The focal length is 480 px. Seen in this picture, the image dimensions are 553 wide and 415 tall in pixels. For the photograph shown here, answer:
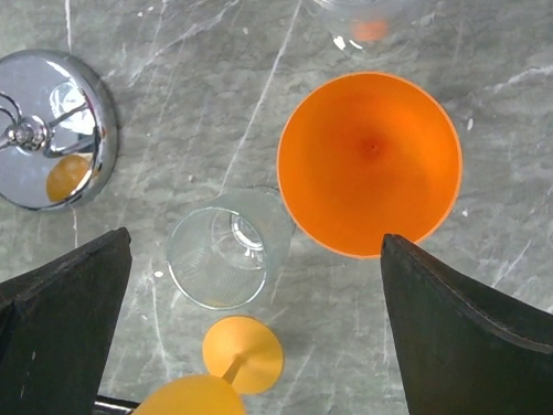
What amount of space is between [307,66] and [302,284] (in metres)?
0.18

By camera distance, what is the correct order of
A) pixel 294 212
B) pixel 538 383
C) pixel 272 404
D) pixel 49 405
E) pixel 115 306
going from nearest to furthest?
1. pixel 538 383
2. pixel 49 405
3. pixel 115 306
4. pixel 294 212
5. pixel 272 404

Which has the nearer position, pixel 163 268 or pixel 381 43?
pixel 381 43

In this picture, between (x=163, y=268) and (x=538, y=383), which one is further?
(x=163, y=268)

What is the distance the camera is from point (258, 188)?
0.40 m

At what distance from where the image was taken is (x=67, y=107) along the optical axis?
0.40m

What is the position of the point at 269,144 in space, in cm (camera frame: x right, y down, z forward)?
(-0.6, -5.2, 39.2)

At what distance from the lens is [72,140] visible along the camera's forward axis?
1.341 feet

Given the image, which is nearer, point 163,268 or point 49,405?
point 49,405

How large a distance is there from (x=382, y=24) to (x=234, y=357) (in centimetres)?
31.8

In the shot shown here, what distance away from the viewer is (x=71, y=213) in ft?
1.46

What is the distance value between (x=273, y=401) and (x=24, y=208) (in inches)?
11.24

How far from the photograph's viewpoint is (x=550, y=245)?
36.2 cm

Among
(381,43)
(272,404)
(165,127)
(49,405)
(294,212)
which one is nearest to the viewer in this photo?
(49,405)

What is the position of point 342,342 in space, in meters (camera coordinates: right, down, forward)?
(0.056, 0.114, 0.413)

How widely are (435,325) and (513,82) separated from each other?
30.4 centimetres

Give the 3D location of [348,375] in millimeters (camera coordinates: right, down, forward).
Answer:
(61, 144, 419)

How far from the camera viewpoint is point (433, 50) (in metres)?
0.35

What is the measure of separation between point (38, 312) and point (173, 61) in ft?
1.11

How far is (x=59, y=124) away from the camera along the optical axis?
40.8cm

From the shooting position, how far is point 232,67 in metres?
0.39

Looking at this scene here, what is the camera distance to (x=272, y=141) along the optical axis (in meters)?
0.39

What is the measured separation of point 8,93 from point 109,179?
115mm
